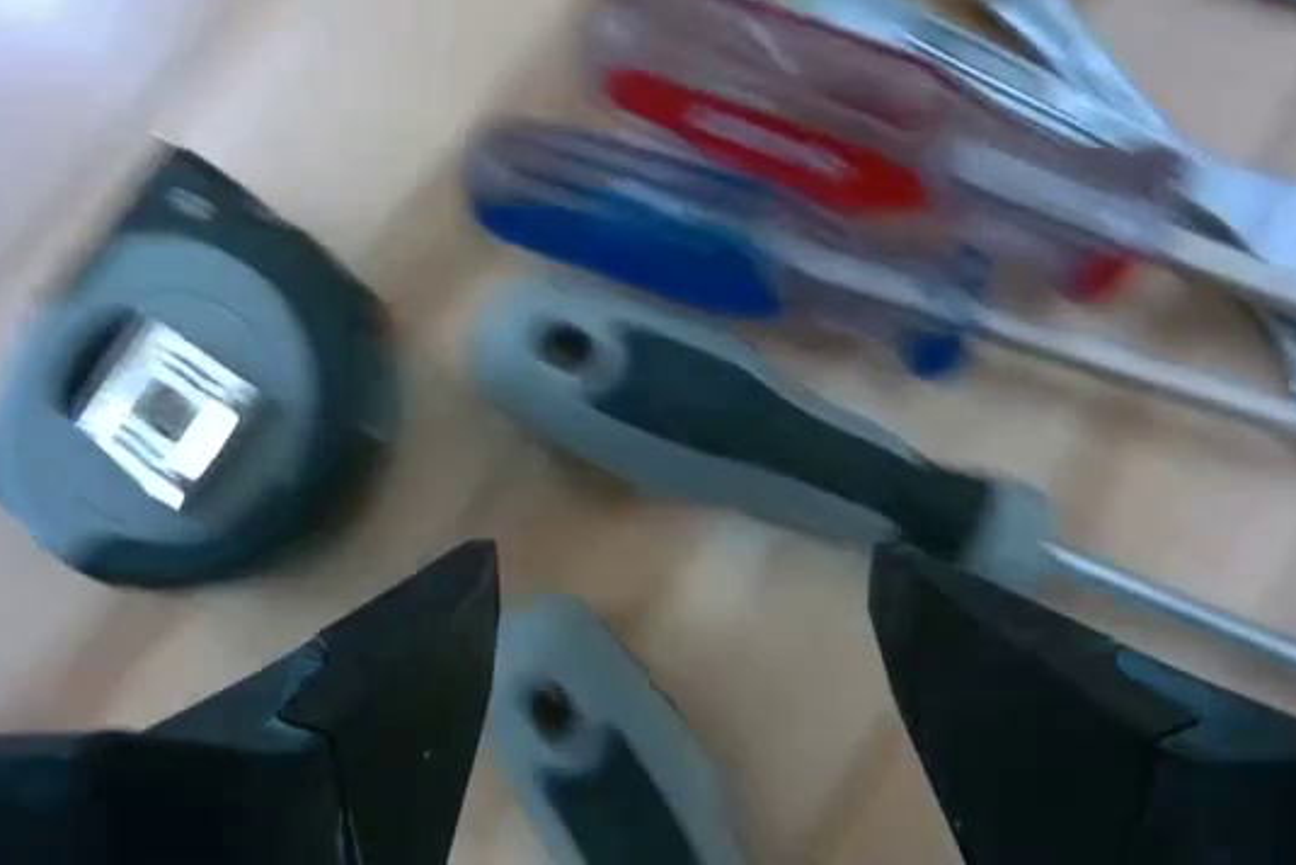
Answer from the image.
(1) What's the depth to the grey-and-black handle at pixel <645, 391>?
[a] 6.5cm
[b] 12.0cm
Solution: [b]
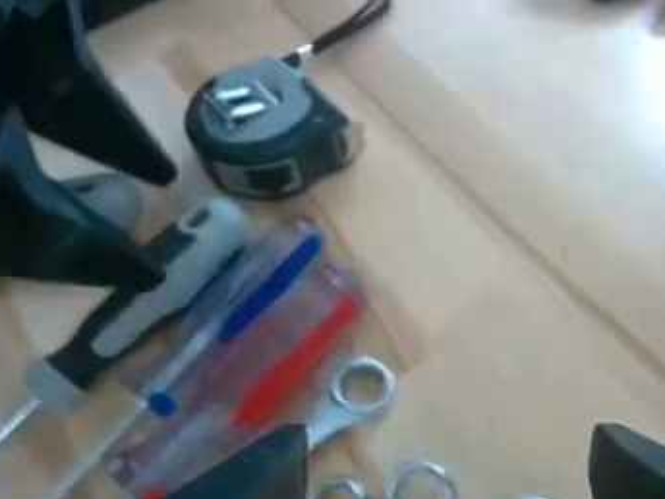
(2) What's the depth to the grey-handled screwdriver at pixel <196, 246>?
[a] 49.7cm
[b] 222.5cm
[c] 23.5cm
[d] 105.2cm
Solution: [c]
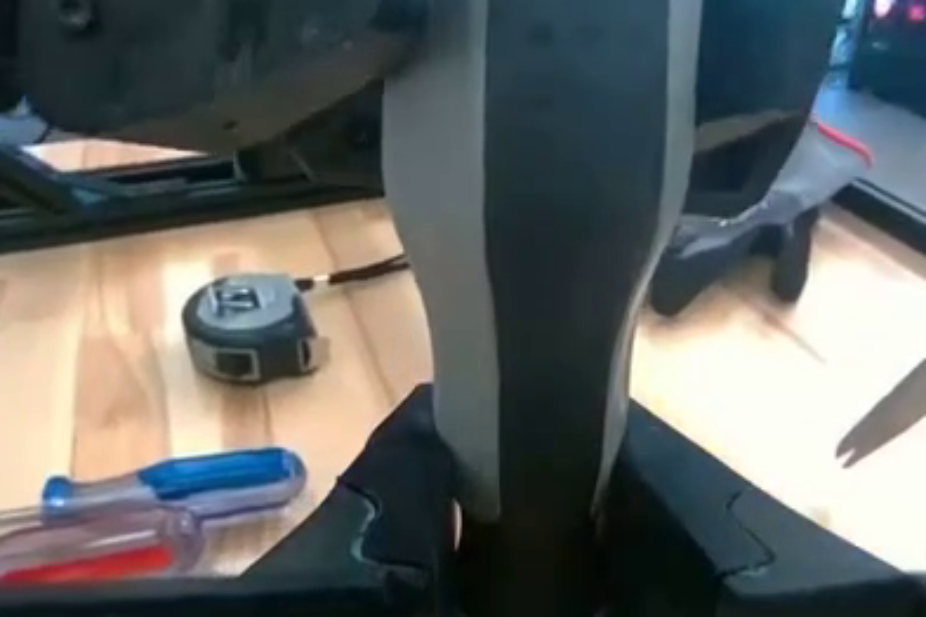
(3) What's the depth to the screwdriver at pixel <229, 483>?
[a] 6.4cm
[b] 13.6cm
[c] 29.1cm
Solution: [c]
